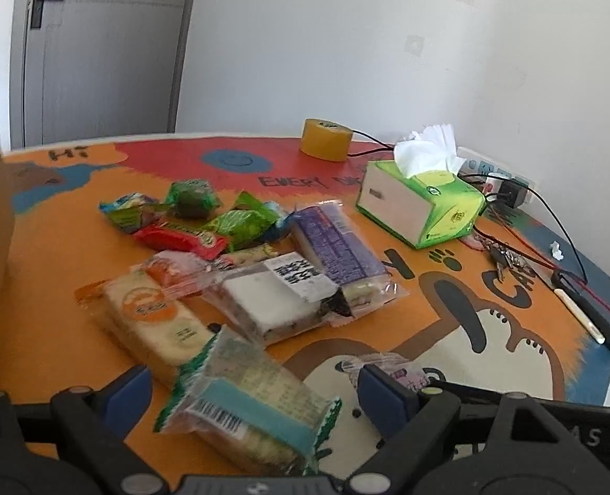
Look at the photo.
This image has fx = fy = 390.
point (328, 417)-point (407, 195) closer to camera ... Point (328, 417)
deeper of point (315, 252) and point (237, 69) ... Point (237, 69)
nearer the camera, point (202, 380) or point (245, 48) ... Point (202, 380)
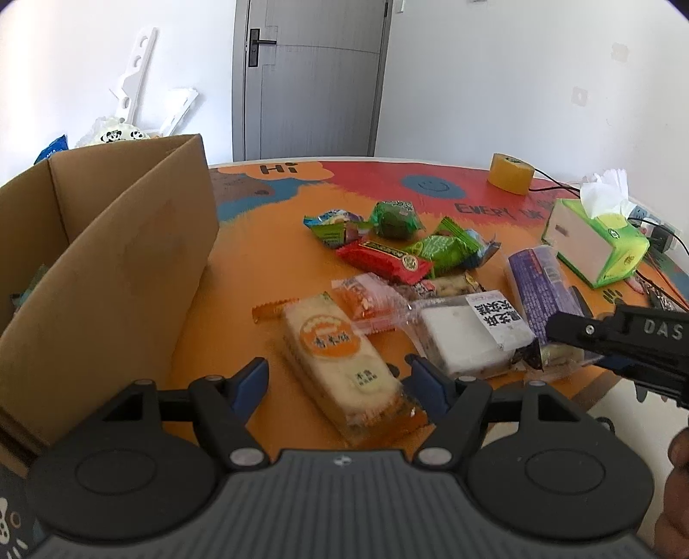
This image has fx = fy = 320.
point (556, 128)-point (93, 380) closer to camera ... Point (93, 380)
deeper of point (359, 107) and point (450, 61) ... Point (359, 107)
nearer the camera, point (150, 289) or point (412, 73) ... Point (150, 289)
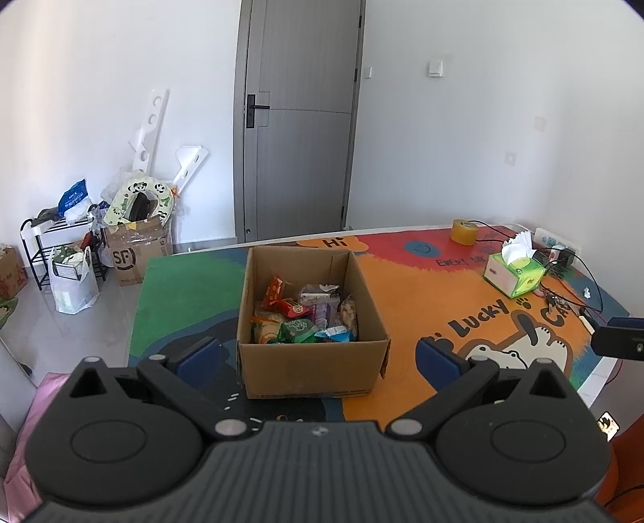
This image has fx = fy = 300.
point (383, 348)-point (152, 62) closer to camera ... Point (383, 348)
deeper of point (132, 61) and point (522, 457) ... Point (132, 61)
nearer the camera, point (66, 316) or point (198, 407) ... Point (198, 407)
